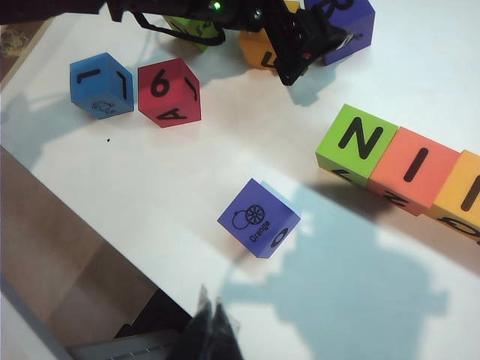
Operator: Looking at the picture, what's the actual width of the purple cube at pixel (256, 217)? I need it in cm.
Robot: 6.2
Operator: What's the camera's distance to the purple cube at pixel (256, 217)? I need it in cm.
Robot: 31.1
Operator: Depth to the green block at pixel (352, 148), please. I need it in cm.
Robot: 29.9
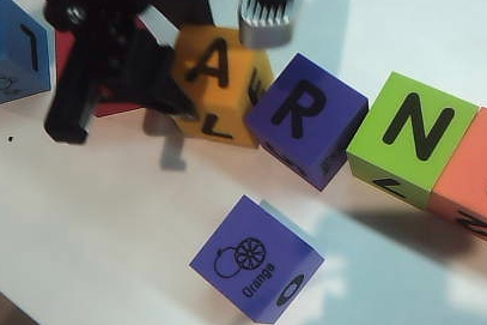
Operator: Looking at the picture, what's the actual width of the green block? I need it in cm.
Robot: 5.0
Operator: What's the camera's distance to the purple cube at pixel (309, 114)? I need it in cm.
Robot: 31.3
Operator: Depth to the green block, please. I need it in cm.
Robot: 29.6
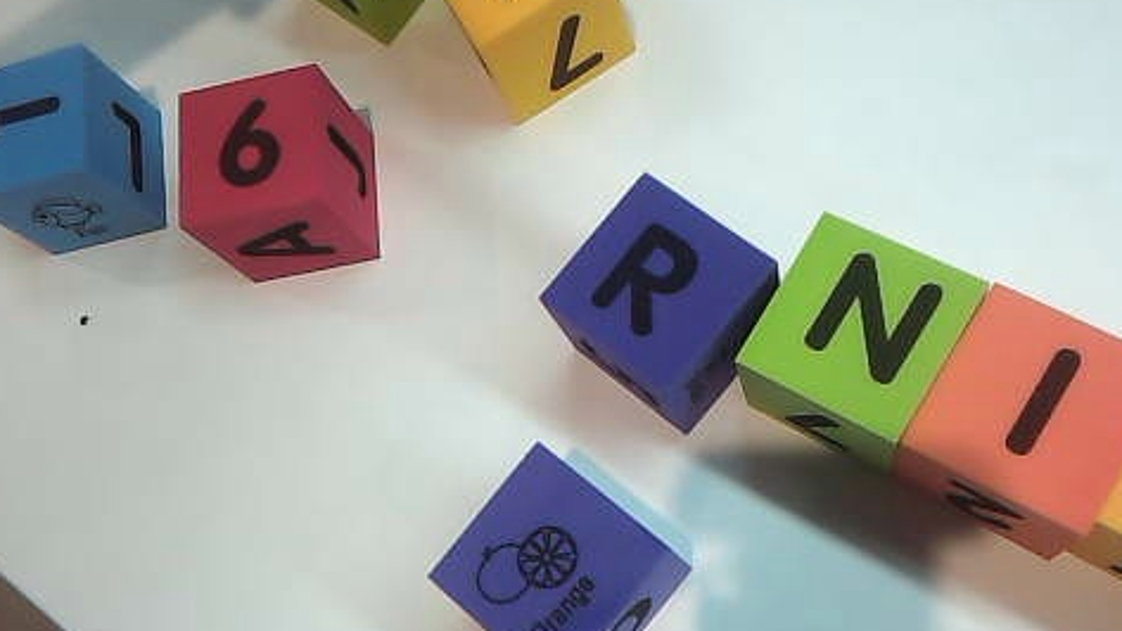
Operator: Looking at the picture, what's the actual width of the red block at pixel (278, 157)? I need it in cm.
Robot: 7.2
Operator: What's the camera's distance to the purple cube at pixel (663, 295)? I need it in cm.
Robot: 32.3
Operator: Depth to the green block at pixel (848, 349), please. I need it in cm.
Robot: 30.5
